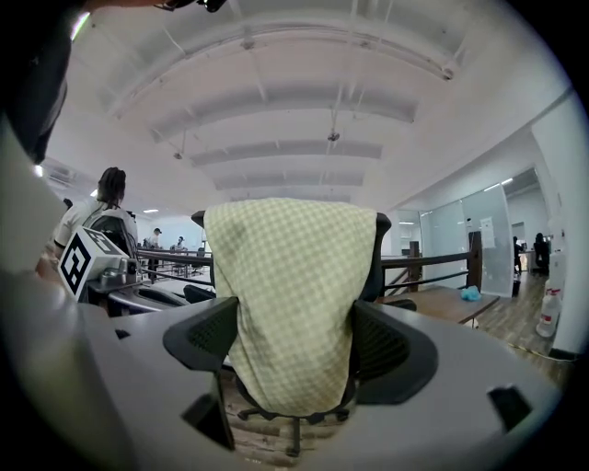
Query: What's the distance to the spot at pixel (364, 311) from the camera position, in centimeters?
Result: 6.6
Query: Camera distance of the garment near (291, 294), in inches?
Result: 3.1
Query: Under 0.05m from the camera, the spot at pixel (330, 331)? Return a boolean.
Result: false
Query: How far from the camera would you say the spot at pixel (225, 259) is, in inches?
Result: 3.6
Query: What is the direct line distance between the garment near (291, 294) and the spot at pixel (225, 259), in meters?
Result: 0.053
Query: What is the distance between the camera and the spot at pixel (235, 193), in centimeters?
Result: 522.7
